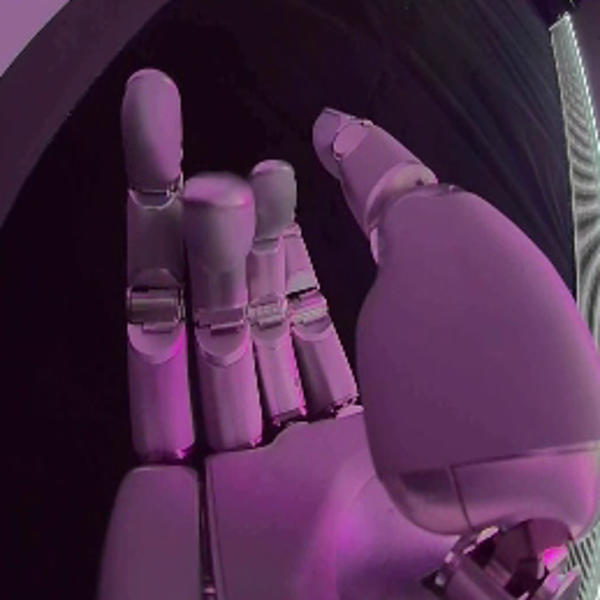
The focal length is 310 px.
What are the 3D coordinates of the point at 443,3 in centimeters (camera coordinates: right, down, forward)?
(60.3, -104.9, 100.9)

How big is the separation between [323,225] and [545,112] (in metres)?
1.839

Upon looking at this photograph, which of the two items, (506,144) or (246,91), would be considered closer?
(246,91)

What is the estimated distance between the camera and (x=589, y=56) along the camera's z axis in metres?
1.353

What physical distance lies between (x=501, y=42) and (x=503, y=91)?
13.73 inches

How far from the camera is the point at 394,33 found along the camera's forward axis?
0.861 metres

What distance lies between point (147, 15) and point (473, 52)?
56.74 inches

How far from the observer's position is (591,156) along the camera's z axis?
1309 mm

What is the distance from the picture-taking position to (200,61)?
1.915 ft

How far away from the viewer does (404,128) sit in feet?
2.753

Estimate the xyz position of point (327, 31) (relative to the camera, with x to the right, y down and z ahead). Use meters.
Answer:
(0.057, -0.607, 0.747)

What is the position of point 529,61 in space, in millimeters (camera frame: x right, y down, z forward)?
(1475, -1231, 1400)

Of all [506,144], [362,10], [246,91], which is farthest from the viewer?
[506,144]

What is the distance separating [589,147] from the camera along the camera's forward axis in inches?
52.45

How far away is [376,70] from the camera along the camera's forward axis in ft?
2.665

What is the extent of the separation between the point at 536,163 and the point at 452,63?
706mm

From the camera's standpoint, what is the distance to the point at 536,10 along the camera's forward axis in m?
1.682

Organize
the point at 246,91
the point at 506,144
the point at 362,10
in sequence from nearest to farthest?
the point at 246,91
the point at 362,10
the point at 506,144

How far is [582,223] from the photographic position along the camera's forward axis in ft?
4.314

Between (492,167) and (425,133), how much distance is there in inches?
15.77

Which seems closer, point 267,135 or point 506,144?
point 267,135

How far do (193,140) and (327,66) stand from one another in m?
0.409

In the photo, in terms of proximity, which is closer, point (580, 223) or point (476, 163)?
point (476, 163)
